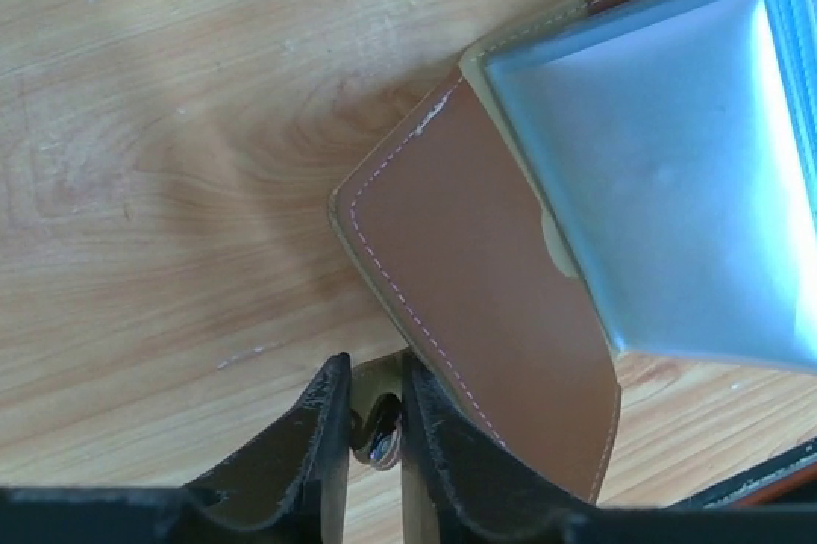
Prompt: Fingertips to the card holder @ (x=447, y=232), what's the distance, in mm? Roughly is fine. Number only.
Response: 37

